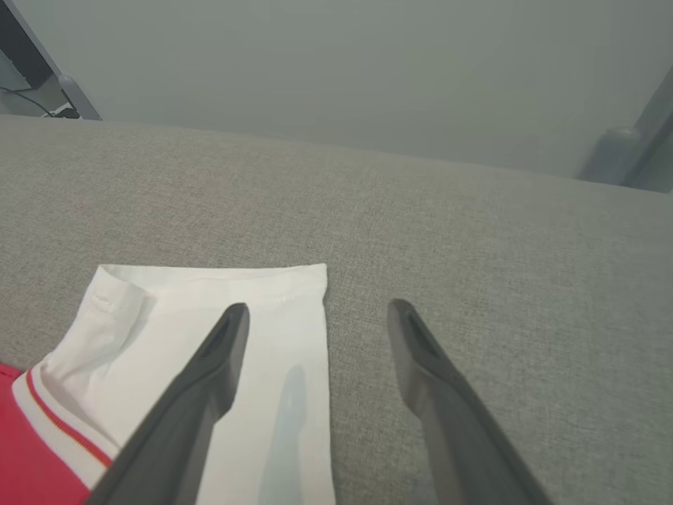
Say the depth of point 556,330.
=> 0.156 m
Say the depth of point 179,48.
=> 0.534 m
Say the depth of point 450,46.
=> 0.428 m
Say the depth of point 357,220.
=> 0.204 m
Say the depth of point 97,462.
=> 0.123 m
Say the depth of point 472,32.
=> 0.409 m
Estimate the true distance between point 41,123 and point 179,48.
=> 0.289 m
